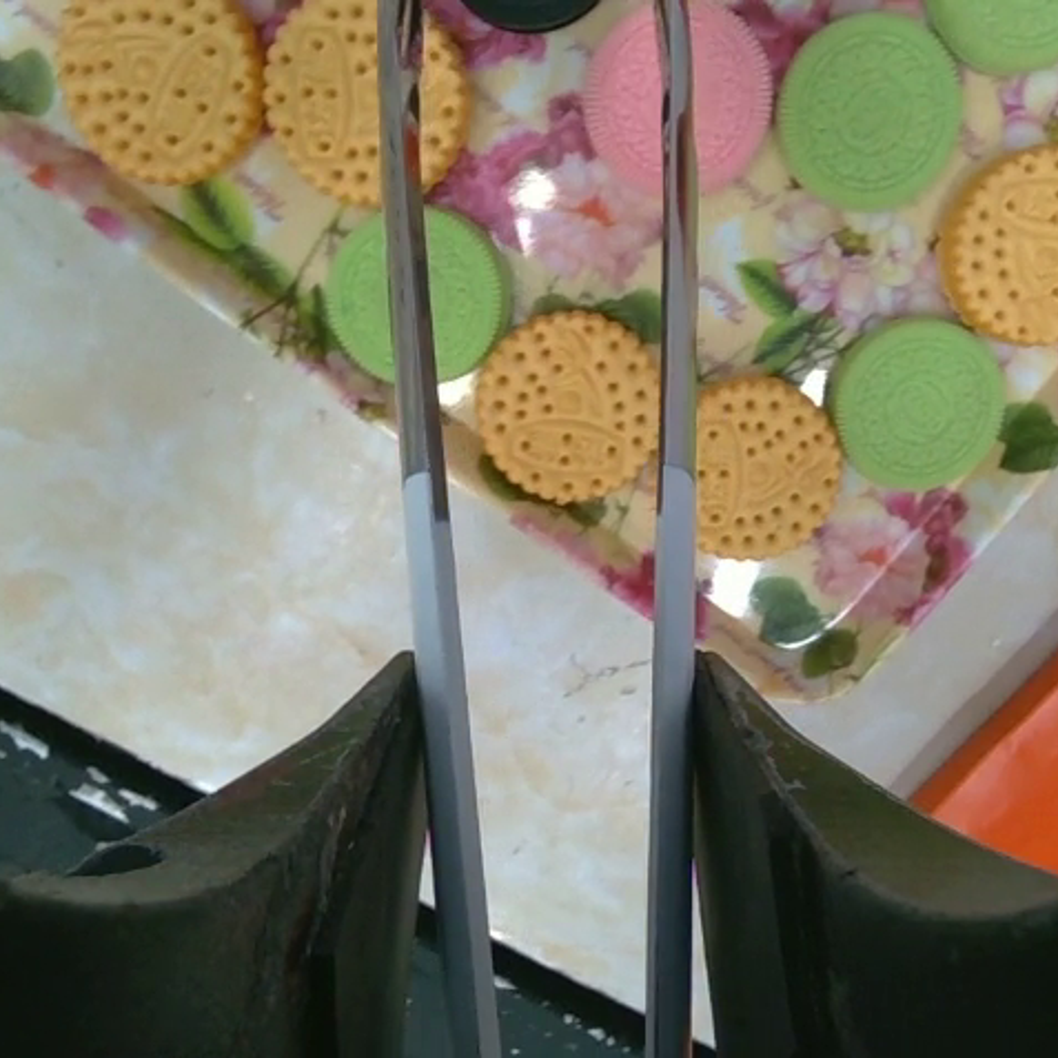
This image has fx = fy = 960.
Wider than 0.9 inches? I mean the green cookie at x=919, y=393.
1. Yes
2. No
1.
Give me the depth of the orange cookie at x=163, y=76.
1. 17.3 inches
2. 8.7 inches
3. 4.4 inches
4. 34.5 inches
2.
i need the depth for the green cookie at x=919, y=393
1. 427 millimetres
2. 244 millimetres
2.
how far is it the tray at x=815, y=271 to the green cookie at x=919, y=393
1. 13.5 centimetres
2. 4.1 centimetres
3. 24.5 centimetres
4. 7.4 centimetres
2.
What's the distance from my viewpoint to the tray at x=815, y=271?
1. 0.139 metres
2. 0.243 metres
2.
